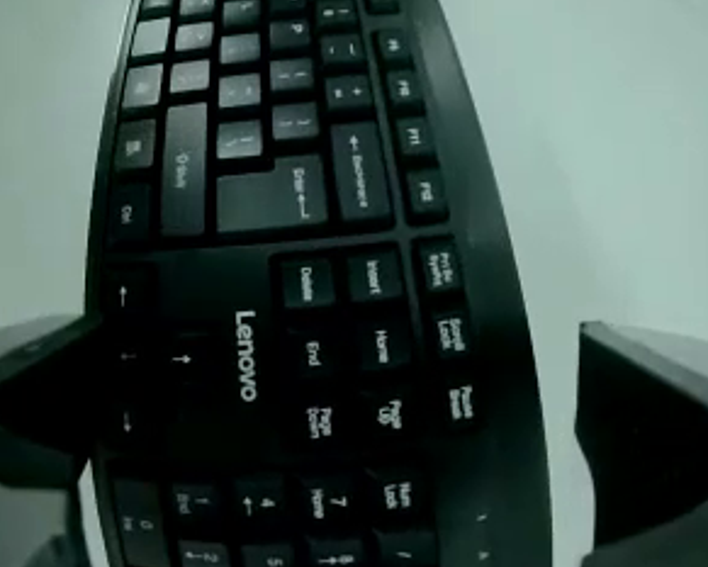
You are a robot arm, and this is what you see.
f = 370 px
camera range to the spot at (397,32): 107 mm
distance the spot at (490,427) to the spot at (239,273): 89 mm
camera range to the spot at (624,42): 148 mm
